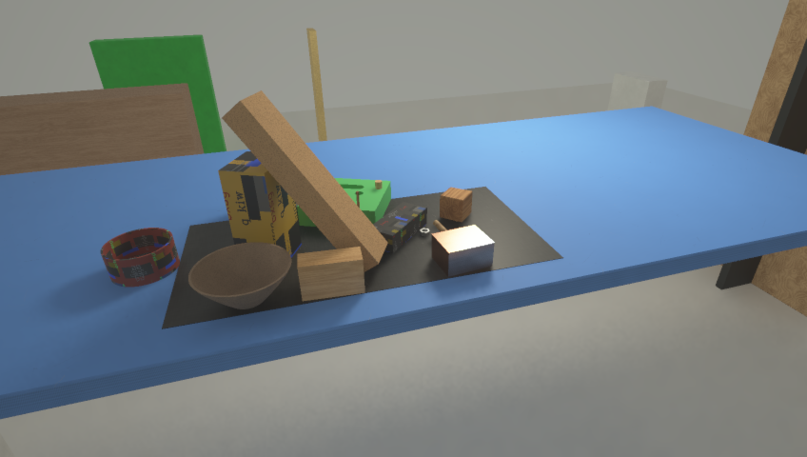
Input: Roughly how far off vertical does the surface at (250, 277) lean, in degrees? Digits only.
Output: 42
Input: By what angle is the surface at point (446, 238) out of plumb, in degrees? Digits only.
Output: 90
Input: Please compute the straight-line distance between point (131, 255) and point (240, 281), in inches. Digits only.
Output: 7.3
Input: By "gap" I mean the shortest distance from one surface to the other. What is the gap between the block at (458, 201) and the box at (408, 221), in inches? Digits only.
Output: 1.1
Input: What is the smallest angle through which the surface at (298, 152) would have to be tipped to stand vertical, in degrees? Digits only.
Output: 37
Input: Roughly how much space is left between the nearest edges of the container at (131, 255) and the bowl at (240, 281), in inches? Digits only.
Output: 2.8
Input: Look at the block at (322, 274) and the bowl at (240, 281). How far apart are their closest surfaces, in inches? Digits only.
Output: 0.3
